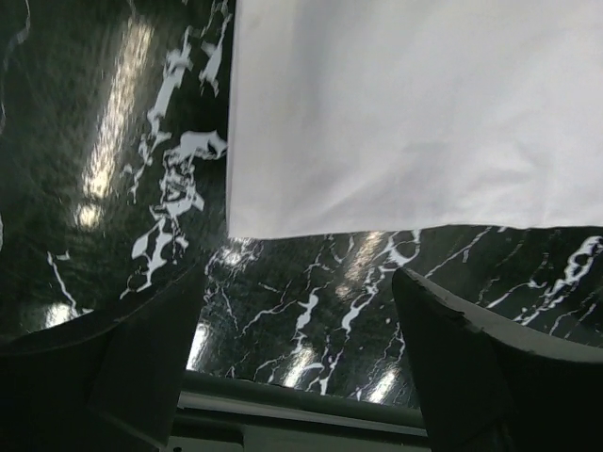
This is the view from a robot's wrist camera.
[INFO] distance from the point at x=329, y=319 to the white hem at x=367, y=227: 3 inches
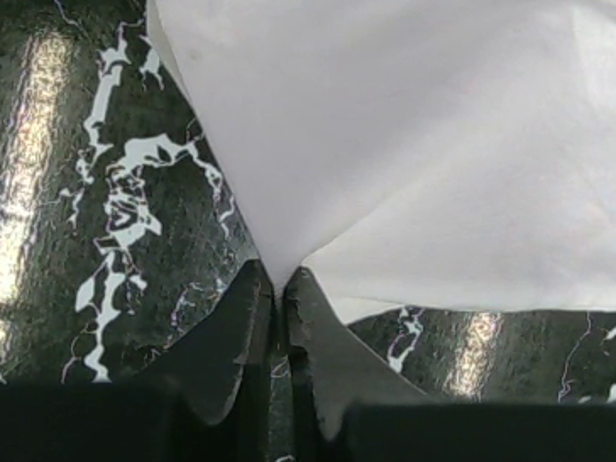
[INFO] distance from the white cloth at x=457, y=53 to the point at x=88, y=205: 6 inches
